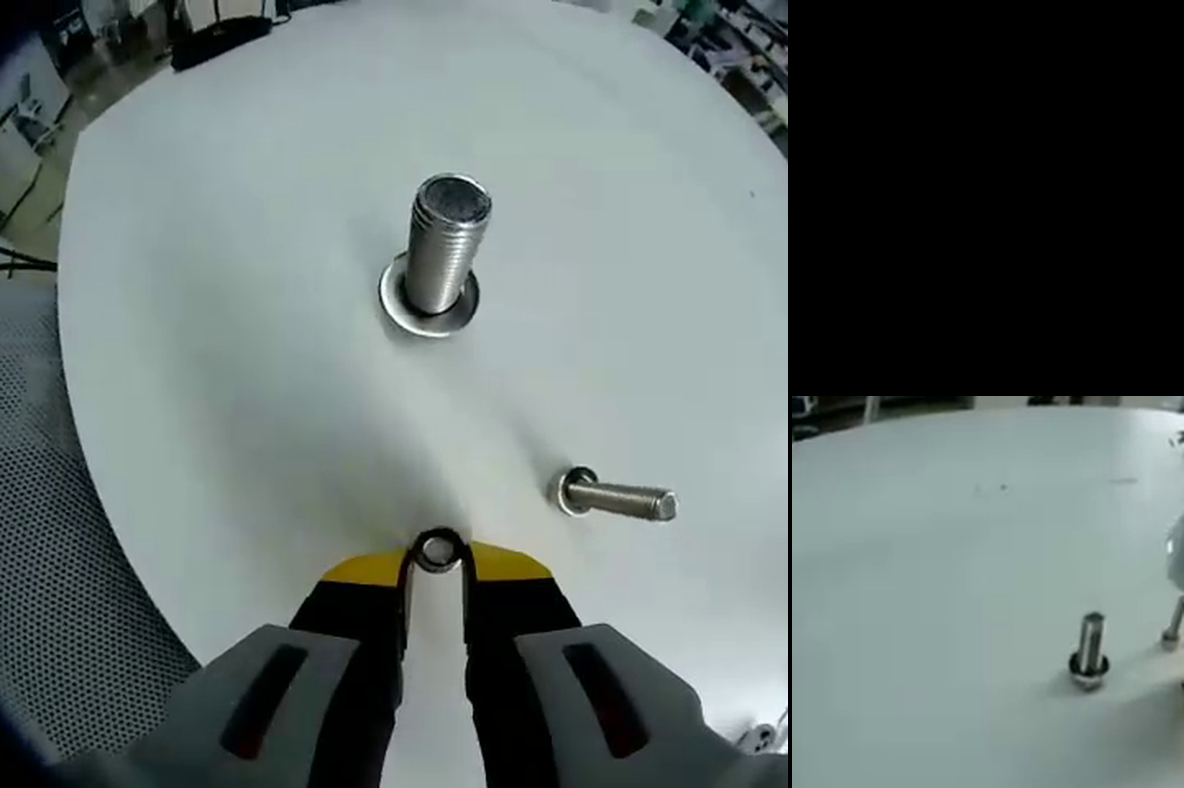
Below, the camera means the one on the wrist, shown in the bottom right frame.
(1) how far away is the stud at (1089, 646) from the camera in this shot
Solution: I'd estimate 31cm.
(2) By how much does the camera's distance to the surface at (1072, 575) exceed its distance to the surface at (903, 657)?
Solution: The surface at (1072, 575) is farther by 8cm.
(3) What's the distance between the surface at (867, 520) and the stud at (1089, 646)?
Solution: Roughly 43cm in a straight line.
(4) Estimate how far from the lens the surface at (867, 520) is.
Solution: The depth is 61cm.
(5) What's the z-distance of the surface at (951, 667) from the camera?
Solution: I'd say 36cm.
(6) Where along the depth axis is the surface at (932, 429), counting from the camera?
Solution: The surface at (932, 429) sits about 100cm away.
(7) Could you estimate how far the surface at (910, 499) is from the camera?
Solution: Its depth is about 65cm.
